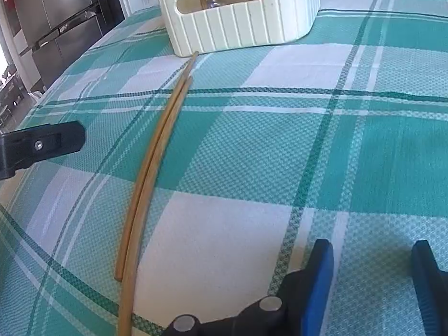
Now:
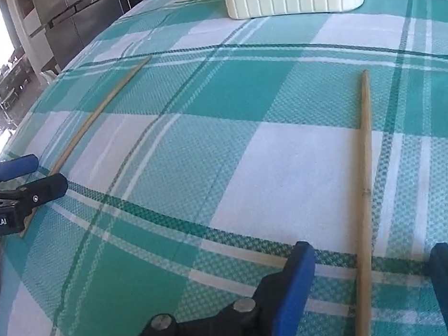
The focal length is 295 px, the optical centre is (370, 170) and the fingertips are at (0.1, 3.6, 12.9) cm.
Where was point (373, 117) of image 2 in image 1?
[285, 185]
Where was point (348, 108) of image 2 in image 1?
[260, 174]
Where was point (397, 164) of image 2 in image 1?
[301, 251]
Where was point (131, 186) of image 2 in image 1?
[68, 253]
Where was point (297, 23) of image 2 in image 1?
[235, 60]
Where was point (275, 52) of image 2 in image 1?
[204, 100]
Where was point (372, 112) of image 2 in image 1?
[285, 179]
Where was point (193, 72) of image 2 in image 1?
[129, 124]
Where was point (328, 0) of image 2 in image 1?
[268, 31]
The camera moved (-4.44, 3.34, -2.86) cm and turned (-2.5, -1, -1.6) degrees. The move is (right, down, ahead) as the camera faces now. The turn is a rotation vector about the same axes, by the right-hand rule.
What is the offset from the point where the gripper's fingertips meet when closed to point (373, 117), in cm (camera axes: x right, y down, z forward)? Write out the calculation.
Match in image 1: (285, 185)
Lens distortion: small
Without the rotation = (285, 185) rotated by (2.5, 1, 1.6) degrees = (290, 170)
Parallax in x = 290 - 373 = -83 px
Pixels from centre = 290 - 370 = -80 px
Depth = (focal length · move right - pixels from centre · move ahead) / parallax = (295 · (-4.44) - (-80) · (-2.86)) / (-83) = (-1309.8 - 228.8) / (-83) = -1538.6 / (-83) = 18.5 cm
Right of the camera = (x - centre x) · depth / focal length = (373 - 370) · 18.5 / 295 = 0.2 cm
Down from the camera = (y - centre y) · depth / focal length = (117 - 170) · 18.5 / 295 = -3.3 cm
Offset = (right, down, depth) - fingertips = (0.2, -3.3, 18.5) - (0.1, 3.6, 12.9) = (0.1, -6.9, 5.6) cm
Is that point where the fingertips would close? no
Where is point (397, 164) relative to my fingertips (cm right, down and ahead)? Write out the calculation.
Match in image 1: (301, 251)
Lens distortion: small
Without the rotation = (301, 251) rotated by (2.5, 1, 1.6) degrees = (305, 235)
Parallax in x = 305 - 397 = -92 px
Pixels from centre = 305 - 370 = -65 px
Depth = (focal length · move right - pixels from centre · move ahead) / parallax = (295 · (-4.44) - (-65) · (-2.86)) / (-92) = (-1309.8 - 185.9) / (-92) = -1495.7 / (-92) = 16.3 cm
Right of the camera = (x - centre x) · depth / focal length = (397 - 370) · 16.3 / 295 = 1.5 cm
Down from the camera = (y - centre y) · depth / focal length = (164 - 170) · 16.3 / 295 = -0.3 cm
Offset = (right, down, depth) - fingertips = (1.5, -0.3, 16.3) - (0.1, 3.6, 12.9) = (1.4, -3.9, 3.4) cm
Is that point where the fingertips would close? no
